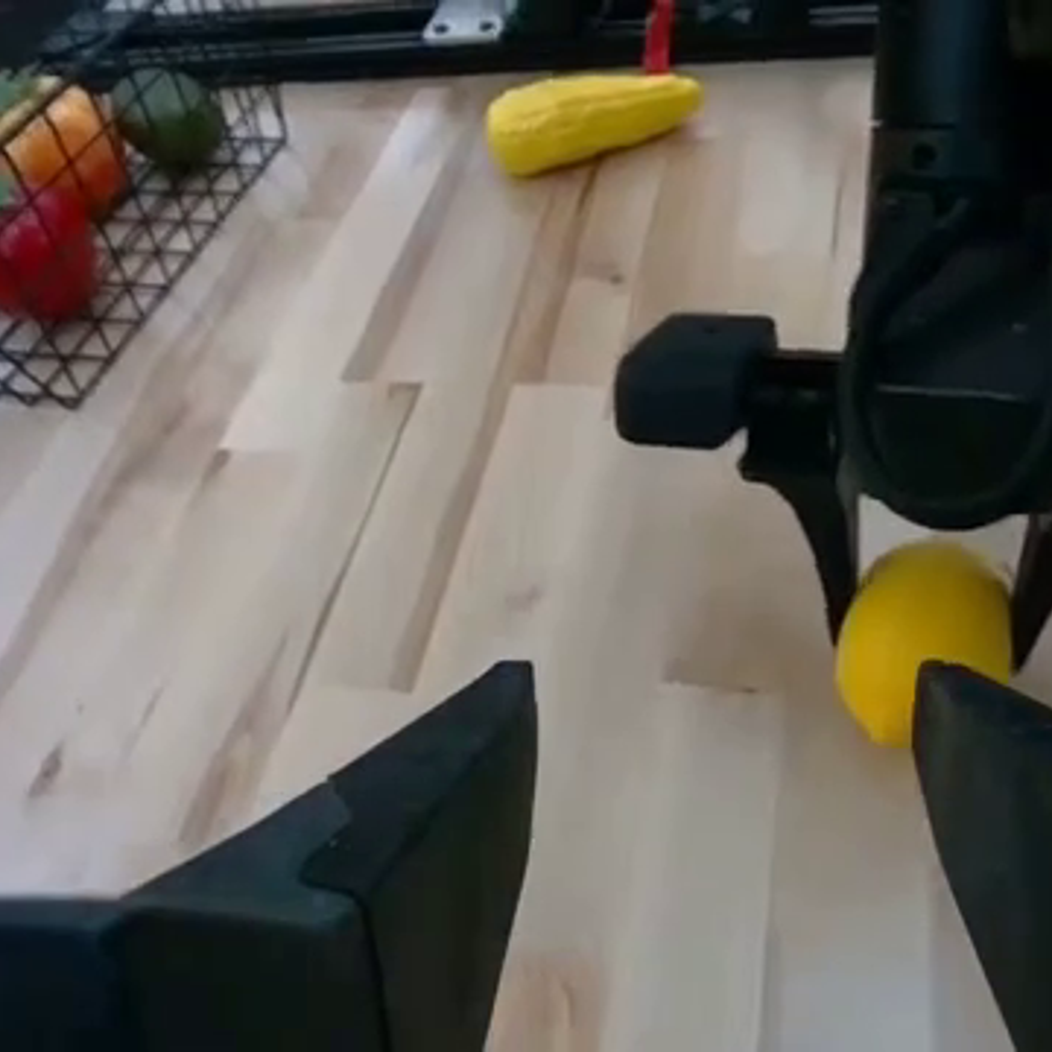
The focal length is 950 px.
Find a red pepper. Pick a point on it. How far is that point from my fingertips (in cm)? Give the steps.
Where the fingertips would meet: at (730, 700), depth ≈ 11.0 cm
Red pepper: at (13, 238), depth ≈ 46.0 cm
Forward = object depth - fingertip depth = 46.0 - 11.0 = 35.0 cm
Right of the fingertips ≈ -31.9 cm
Down from the fingertips ≈ -16.5 cm
Straight-line distance = sqrt(forward^2 + right^2 + down^2) = sqrt(35.0^2 + (-31.9)^2 + (-16.5)^2) = 50.1 cm
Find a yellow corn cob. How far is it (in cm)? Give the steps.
Position in the image: (565, 118)
Edge pixels: (489, 142), (693, 81)
Size in the image = sqrt((693 - 489)^2 + (142 - 81)^2) = 213 px
Real size ≈ 11.8 cm
Distance = focal length * real size / size in the image = 950 * 11.8 / 213 = 52.6 cm
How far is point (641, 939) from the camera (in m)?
0.279
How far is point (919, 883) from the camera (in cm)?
27.8
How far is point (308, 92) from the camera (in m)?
0.625
